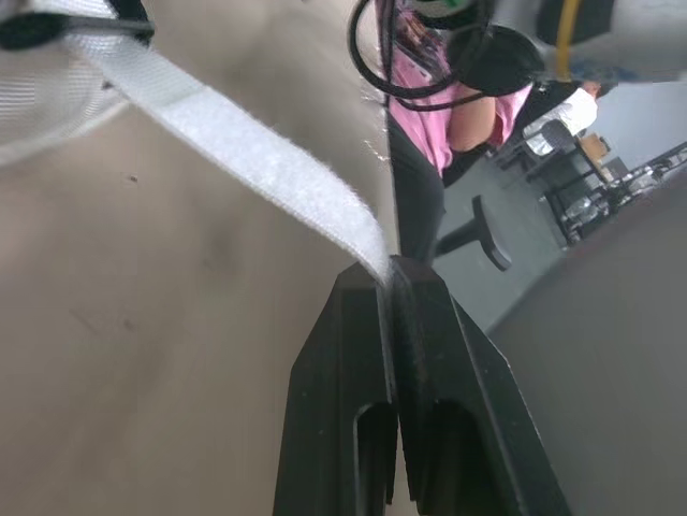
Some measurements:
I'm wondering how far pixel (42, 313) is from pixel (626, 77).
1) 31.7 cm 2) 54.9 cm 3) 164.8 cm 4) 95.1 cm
1) 31.7 cm
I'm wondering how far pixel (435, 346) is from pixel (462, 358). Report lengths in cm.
0.4 cm
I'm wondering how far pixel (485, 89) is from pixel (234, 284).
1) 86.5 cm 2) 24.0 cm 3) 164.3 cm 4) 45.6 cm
2) 24.0 cm
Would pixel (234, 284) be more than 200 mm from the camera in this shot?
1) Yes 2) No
2) No
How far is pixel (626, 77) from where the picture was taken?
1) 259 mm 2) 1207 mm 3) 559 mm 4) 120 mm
1) 259 mm
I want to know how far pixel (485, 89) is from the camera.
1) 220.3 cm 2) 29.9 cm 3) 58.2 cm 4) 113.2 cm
2) 29.9 cm
